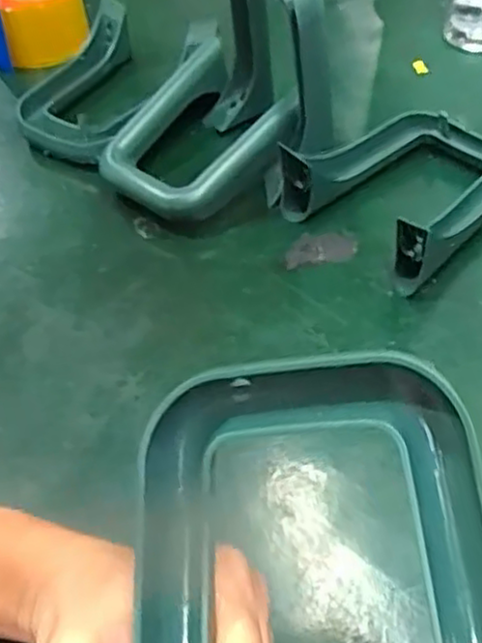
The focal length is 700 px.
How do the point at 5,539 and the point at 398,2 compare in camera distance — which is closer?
the point at 5,539

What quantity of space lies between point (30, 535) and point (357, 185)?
0.341 m

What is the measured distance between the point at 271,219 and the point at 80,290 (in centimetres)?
14.6

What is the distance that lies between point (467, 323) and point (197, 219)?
20.0 cm

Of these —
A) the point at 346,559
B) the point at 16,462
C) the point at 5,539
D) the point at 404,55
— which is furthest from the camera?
the point at 404,55

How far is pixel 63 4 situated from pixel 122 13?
54mm

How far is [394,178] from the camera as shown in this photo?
527mm

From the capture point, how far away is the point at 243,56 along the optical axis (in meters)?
0.547

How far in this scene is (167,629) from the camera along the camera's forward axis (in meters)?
0.235

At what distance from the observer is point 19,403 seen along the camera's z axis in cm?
42.0

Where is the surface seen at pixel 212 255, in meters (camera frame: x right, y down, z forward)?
(-0.020, -0.047, 0.496)

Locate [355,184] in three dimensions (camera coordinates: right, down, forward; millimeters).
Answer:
(87, -104, 522)

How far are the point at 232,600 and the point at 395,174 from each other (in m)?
0.375

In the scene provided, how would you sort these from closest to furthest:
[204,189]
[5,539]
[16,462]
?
[5,539], [16,462], [204,189]

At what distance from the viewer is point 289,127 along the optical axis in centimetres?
51.3

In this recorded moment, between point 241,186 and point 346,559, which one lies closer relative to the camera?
point 346,559

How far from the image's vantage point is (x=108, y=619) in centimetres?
24.9

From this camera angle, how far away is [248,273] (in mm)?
480

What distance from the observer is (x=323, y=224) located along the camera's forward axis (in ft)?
1.654

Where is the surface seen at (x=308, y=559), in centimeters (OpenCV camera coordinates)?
(3.4, 11.7, 34.8)

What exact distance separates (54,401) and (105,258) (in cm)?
12.3

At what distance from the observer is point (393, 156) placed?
0.531 metres

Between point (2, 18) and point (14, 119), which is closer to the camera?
point (14, 119)
